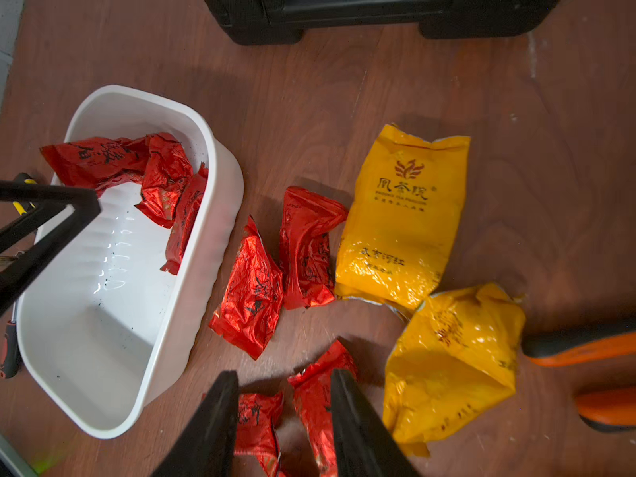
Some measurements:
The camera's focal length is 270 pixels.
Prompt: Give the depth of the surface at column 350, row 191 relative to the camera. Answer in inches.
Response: Estimated at 8.4in.

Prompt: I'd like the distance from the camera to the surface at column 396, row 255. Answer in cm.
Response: 17.2cm, roughly.

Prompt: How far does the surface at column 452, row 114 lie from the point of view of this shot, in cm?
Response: It's about 19.8cm away.

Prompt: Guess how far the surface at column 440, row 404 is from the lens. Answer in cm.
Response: 15.0cm from the camera.

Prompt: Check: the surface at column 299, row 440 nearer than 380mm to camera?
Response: yes

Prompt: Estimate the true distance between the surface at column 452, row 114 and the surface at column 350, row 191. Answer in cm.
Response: Looks like 8.4cm.

